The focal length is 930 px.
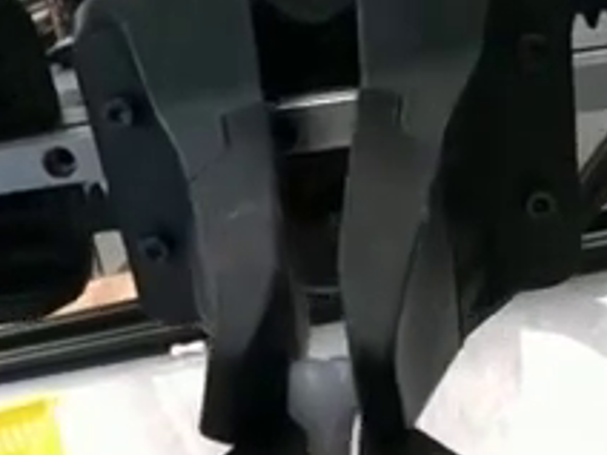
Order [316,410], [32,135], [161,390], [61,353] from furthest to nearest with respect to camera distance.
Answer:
[61,353], [161,390], [32,135], [316,410]

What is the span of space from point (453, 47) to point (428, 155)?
0.02m

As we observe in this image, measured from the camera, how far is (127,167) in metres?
0.15

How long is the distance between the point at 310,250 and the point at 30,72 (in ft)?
0.20

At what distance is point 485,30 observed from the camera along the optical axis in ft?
0.44

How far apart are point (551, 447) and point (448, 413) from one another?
64mm

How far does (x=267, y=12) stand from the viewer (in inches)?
6.46

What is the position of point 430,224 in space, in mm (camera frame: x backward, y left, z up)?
(-112, -15, 0)

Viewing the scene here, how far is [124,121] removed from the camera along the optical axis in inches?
5.82

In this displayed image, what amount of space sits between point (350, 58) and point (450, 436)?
33.9 cm

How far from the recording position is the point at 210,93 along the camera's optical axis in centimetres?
13.8

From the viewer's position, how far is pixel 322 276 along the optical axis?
0.558ft

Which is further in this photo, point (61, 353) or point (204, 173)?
point (61, 353)

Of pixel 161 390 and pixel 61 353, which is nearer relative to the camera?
pixel 161 390

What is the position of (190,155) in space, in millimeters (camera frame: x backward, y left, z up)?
(-128, 16, 10)

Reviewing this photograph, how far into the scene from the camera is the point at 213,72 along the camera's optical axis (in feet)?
0.46

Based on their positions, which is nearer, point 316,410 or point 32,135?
point 316,410

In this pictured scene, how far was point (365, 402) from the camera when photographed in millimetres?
98

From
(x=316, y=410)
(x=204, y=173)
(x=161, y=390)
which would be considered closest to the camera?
(x=316, y=410)

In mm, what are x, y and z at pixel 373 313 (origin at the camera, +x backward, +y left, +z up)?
(-99, -7, -9)

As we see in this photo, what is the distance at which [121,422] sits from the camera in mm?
583

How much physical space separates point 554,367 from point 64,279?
14.67 inches
